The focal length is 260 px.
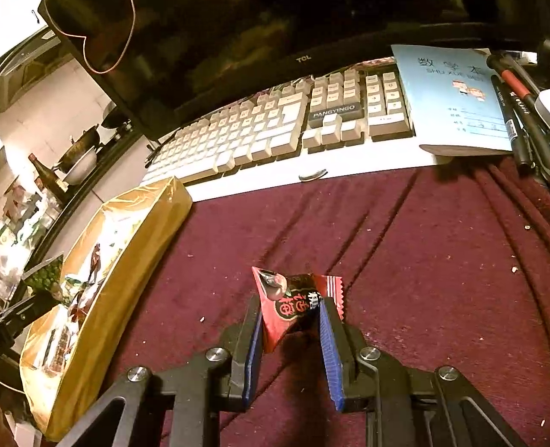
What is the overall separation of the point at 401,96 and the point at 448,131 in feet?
0.27

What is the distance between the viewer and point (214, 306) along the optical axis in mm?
180

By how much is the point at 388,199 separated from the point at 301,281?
98 mm

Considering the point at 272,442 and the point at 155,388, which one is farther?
the point at 272,442

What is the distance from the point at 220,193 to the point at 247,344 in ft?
0.74

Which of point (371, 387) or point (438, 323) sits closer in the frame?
point (371, 387)

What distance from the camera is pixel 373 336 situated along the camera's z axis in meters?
0.12

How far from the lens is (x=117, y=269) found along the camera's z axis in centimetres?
21.0

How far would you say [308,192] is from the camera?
219 mm

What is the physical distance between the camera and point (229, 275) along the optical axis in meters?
0.19

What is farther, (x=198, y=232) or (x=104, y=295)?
(x=198, y=232)

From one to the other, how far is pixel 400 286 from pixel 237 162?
0.709ft

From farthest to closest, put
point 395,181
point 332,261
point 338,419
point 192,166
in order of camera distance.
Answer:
point 192,166 → point 395,181 → point 332,261 → point 338,419

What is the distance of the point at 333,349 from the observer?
0.08 meters

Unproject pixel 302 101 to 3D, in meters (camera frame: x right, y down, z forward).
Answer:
(0.030, -0.139, 0.279)

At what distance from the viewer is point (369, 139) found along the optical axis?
21.8 cm

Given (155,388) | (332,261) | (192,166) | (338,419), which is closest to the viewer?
(155,388)

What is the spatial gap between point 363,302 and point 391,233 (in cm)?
4.9

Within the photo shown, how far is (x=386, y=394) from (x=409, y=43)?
33.4 cm

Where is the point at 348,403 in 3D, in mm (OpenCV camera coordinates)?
(21, 52, 62)

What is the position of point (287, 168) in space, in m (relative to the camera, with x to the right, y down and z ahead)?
(0.012, -0.053, 0.252)

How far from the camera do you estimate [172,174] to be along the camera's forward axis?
0.34 meters

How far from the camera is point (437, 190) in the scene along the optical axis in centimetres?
15.7
